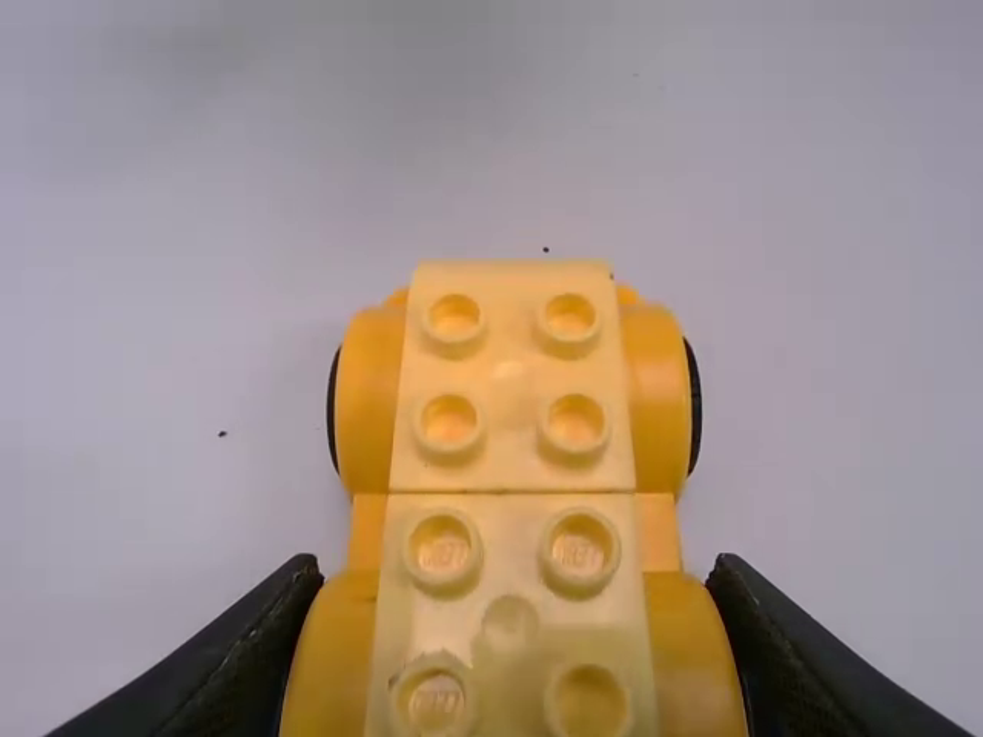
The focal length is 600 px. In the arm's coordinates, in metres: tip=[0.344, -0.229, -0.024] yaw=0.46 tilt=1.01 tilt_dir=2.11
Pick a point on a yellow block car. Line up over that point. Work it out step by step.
Yellow block car: at (515, 516)
Going straight down, the gripper lands at: (507, 591)
Gap right in the image ≈ 0.004 m
Gap up in the image ≈ 0.004 m
Image right, in the arm's axes = (cos(yaw), sin(yaw)) = (cos(0.46), sin(0.46)) = (0.896, 0.444)
Image up, in the arm's axes = (-sin(yaw), cos(yaw)) = (-0.444, 0.896)
Move = gap right × image right + gap up × image up = 0.004 × (0.896, 0.444) + 0.004 × (-0.444, 0.896) = (0.002, 0.005) m
Goal = tip + move = (0.344, -0.229) + (0.002, 0.005) = (0.346, -0.224) m
Length of the move = √(0.002² + 0.005²) = 0.005 m
Lined up already (within 0.02 m)? 0.005 < 0.02, so yes
